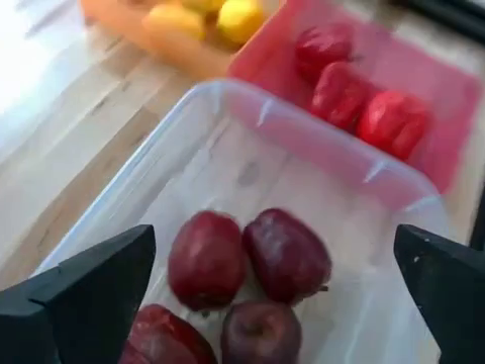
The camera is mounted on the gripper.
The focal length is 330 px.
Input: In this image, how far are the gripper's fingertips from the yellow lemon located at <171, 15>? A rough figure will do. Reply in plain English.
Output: The yellow lemon located at <171, 15> lies roughly 365 mm from the fingertips.
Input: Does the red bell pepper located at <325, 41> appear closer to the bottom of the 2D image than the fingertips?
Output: No.
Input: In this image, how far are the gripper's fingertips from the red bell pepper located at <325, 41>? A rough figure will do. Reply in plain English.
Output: The red bell pepper located at <325, 41> lies roughly 357 mm from the fingertips.
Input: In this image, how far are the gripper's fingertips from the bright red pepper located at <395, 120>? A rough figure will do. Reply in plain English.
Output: The bright red pepper located at <395, 120> lies roughly 298 mm from the fingertips.
